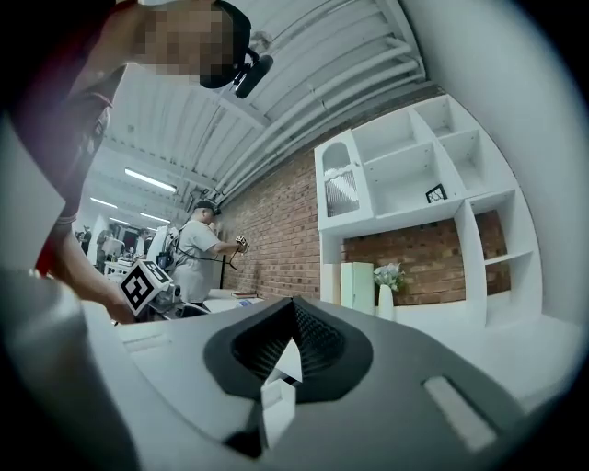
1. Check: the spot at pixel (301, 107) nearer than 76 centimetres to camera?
No
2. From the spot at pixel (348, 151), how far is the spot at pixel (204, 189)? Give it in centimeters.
350 centimetres
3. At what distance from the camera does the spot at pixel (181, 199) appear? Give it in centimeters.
346 centimetres
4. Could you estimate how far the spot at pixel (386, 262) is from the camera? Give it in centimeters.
75 centimetres
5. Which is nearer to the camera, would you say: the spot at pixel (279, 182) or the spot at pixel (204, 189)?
The spot at pixel (279, 182)
